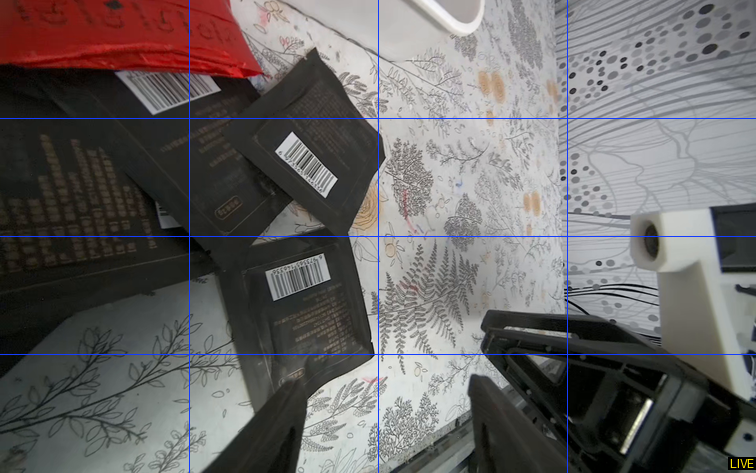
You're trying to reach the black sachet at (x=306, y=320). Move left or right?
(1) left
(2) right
1
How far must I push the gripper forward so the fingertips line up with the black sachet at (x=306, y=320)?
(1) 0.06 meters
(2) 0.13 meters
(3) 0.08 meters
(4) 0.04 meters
1
